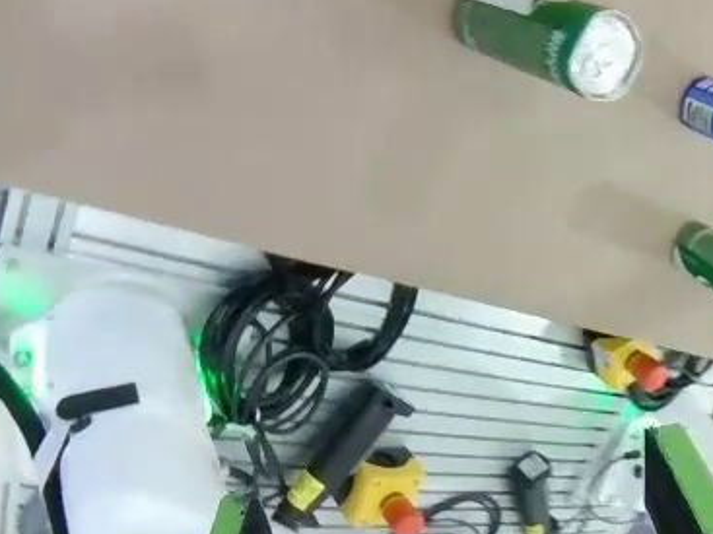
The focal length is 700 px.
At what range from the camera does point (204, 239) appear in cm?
59.4

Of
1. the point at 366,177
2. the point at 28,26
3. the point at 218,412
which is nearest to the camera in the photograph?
the point at 28,26

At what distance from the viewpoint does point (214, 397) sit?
1.967ft

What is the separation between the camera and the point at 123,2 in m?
0.376

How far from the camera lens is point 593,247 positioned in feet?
2.004

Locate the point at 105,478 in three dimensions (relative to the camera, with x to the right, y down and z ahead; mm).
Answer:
(-154, 126, 397)

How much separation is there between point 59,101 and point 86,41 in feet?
0.128

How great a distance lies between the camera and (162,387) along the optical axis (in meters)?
0.492

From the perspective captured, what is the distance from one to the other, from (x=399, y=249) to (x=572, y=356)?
0.427 metres

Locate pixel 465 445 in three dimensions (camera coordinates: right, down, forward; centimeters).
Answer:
(13.4, 22.4, 85.7)

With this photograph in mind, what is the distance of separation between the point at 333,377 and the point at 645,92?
0.410 meters

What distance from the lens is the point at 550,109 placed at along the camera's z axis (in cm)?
52.2

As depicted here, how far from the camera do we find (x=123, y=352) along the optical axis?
0.512 metres

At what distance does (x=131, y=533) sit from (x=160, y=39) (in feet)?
0.948

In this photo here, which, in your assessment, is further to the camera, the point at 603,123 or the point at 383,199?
the point at 603,123

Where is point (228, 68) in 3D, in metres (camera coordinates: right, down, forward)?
(-0.080, -0.122, 0.419)

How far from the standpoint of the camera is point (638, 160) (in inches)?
22.90

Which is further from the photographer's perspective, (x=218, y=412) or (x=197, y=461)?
(x=218, y=412)

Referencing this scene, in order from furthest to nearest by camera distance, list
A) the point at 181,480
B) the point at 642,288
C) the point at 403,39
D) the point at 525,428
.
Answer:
the point at 525,428, the point at 642,288, the point at 403,39, the point at 181,480

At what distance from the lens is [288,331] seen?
651mm

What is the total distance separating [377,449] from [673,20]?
55.1 centimetres

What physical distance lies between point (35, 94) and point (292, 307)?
31.9 centimetres

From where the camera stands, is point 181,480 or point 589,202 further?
point 589,202
